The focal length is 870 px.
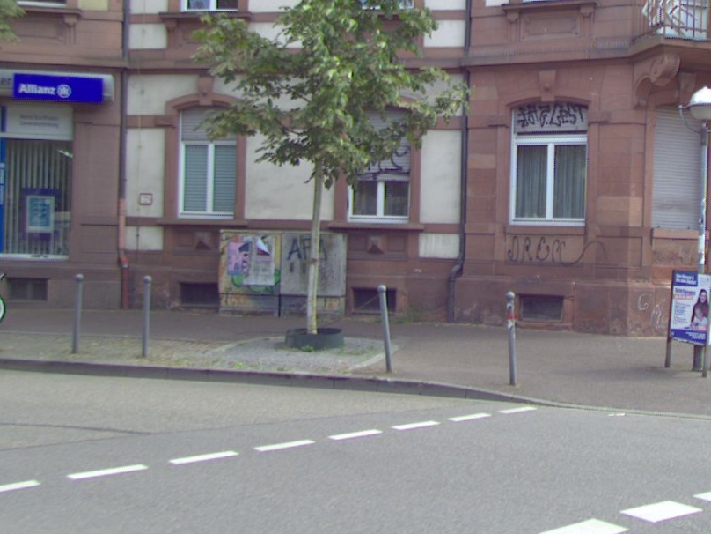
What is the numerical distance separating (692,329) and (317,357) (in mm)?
4784

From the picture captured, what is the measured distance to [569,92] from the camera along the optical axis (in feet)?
47.8

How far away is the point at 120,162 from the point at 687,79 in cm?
1047

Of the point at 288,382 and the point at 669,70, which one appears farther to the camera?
the point at 669,70

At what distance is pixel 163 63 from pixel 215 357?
7782mm

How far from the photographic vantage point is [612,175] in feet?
46.6

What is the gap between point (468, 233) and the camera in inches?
608

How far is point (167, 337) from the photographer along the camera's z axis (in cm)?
1282

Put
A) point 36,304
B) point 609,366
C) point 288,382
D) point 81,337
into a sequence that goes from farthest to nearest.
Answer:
point 36,304 → point 81,337 → point 609,366 → point 288,382

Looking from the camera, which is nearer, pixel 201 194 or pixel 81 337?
pixel 81 337

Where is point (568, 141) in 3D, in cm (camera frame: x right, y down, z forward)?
(372, -210, 1487)

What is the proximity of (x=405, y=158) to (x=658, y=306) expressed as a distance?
5.21 metres

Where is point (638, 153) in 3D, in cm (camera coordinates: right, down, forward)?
(469, -180, 1405)

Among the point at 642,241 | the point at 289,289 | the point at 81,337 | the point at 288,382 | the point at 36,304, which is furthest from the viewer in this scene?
the point at 36,304

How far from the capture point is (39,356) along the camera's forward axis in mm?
10813

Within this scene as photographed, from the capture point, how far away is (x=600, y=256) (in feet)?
47.0

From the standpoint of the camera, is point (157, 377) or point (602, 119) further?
point (602, 119)

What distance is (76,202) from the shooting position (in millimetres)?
17018

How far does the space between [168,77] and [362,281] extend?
5284 millimetres

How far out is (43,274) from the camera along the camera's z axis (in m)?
16.9

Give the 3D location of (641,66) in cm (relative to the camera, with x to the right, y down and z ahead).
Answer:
(464, -313, 1378)

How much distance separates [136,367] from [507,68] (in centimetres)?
824

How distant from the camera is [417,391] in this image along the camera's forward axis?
945 cm
